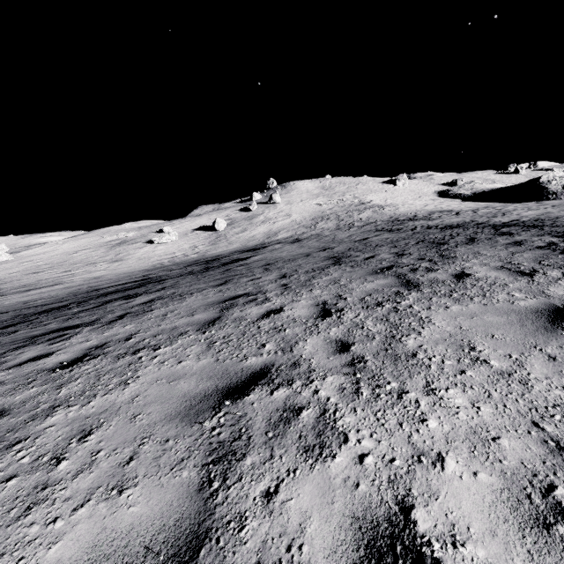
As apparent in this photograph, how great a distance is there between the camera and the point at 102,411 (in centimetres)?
298

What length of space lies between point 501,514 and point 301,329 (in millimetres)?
3038

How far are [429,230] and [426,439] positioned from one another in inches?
646

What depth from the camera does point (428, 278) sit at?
6.21 metres

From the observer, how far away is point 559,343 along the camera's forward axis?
3129 mm

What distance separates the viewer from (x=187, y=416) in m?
2.72

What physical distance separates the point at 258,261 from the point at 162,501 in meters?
13.8

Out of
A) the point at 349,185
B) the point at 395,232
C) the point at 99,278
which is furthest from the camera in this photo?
the point at 349,185

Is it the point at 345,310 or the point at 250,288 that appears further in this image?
the point at 250,288

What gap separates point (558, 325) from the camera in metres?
3.47

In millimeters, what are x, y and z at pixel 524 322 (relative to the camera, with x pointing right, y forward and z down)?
(3155, 3664, 521)

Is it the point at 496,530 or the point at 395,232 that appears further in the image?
the point at 395,232

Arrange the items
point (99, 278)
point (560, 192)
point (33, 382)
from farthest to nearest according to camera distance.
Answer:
point (560, 192) → point (99, 278) → point (33, 382)

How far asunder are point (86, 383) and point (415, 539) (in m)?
3.84

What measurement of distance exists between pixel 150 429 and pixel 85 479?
0.55 metres

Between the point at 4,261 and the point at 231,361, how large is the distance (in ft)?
177

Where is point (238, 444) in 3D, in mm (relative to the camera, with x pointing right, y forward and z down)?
(-358, 2312, 1333)

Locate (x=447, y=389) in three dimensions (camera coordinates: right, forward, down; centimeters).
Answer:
(155, 264, 101)

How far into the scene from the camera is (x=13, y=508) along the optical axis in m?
2.01

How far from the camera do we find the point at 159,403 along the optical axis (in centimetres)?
298

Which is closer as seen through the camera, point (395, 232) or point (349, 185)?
point (395, 232)

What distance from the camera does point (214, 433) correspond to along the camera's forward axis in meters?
2.47

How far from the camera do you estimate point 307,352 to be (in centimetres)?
364
